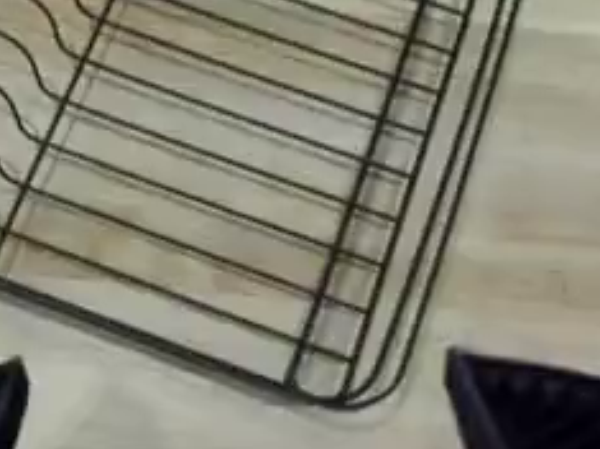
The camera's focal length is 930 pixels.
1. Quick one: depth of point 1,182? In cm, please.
50.6 cm
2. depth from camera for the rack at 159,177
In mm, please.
517 mm
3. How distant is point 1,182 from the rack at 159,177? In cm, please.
8.7 cm
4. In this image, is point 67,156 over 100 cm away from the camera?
no
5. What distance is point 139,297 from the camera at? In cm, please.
49.1 cm
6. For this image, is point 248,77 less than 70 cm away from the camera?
yes
